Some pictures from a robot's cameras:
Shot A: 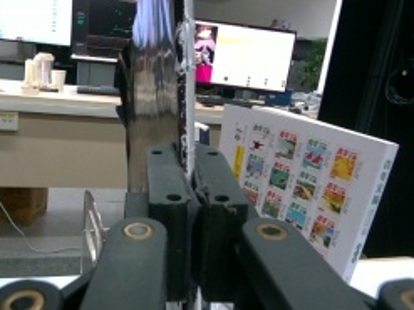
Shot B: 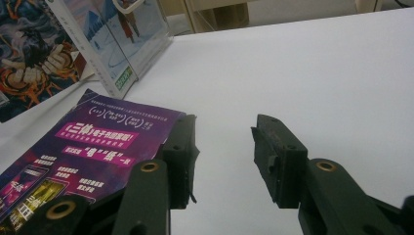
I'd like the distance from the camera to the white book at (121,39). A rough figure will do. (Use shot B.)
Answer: around 31 cm
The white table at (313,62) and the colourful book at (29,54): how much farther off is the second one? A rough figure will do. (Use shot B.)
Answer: around 7 cm
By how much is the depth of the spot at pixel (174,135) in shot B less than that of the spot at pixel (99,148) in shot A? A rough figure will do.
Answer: 150 cm
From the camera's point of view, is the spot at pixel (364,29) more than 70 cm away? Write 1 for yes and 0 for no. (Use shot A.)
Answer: 1
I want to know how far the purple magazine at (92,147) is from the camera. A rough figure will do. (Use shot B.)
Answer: around 25 cm
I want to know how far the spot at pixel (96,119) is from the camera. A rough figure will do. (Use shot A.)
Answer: around 153 cm
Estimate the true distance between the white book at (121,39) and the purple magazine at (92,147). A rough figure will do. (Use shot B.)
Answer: around 16 cm
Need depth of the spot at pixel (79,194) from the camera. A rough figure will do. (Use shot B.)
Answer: around 20 cm
